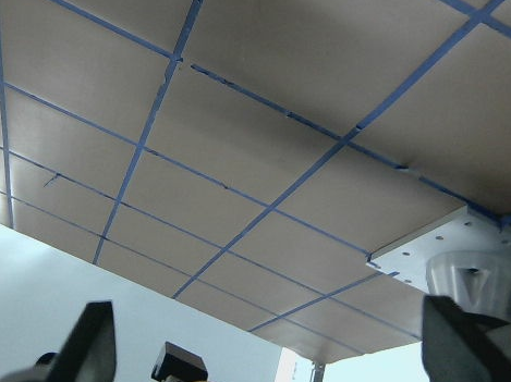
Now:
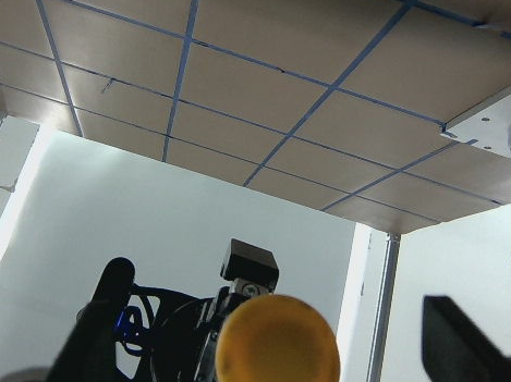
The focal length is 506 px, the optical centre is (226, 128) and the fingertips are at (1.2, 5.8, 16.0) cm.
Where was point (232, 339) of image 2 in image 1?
out of view
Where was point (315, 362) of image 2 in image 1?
out of view
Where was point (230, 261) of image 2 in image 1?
[164, 361]
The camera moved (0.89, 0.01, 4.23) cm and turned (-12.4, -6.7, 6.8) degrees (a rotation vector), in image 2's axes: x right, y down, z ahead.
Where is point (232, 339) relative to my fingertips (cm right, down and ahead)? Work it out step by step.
Match in image 1: out of view, so can't triangulate
Estimated depth ≈ 15.2 cm
Right of the camera = (x − centre x) × depth / focal length = (232 − 226) × 15.2 / 506 = 0.2 cm
Down from the camera = (y − centre y) × depth / focal length = (339 − 128) × 15.2 / 506 = 6.3 cm
Offset = (right, down, depth) − fingertips = (0.2, 6.3, 15.2) − (1.2, 5.8, 16.0) = (-1.0, 0.5, -0.8) cm
Between the fingers? yes
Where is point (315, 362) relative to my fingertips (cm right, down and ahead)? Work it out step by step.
Match in image 1: out of view, so can't triangulate
Estimated depth ≈ 15.1 cm
Right of the camera = (x − centre x) × depth / focal length = (315 − 226) × 15.1 / 506 = 2.7 cm
Down from the camera = (y − centre y) × depth / focal length = (362 − 128) × 15.1 / 506 = 7.0 cm
Offset = (right, down, depth) − fingertips = (2.7, 7.0, 15.1) − (1.2, 5.8, 16.0) = (1.5, 1.2, -0.9) cm
Between the fingers? maybe
